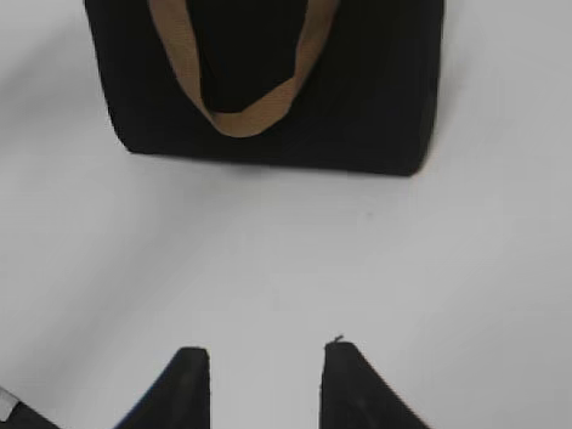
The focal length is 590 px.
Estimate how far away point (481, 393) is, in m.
0.36
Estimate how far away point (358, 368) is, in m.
0.10
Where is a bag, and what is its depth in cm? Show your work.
Pixel: (367, 86)
Edge pixels: (102, 88), (437, 88)
Apparent span = 437 - 102 = 335 px
Physical span: about 24.1 cm
Depth = focal length * physical span / apparent span = 590 * 24.1 / 335 = 42.4 cm
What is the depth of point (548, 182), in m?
0.44
